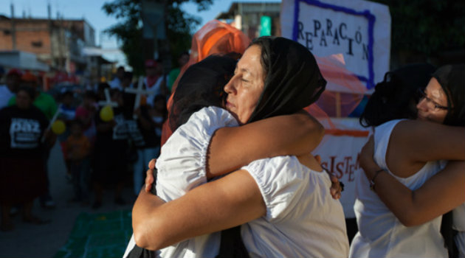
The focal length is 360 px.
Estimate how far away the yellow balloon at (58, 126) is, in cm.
522.3
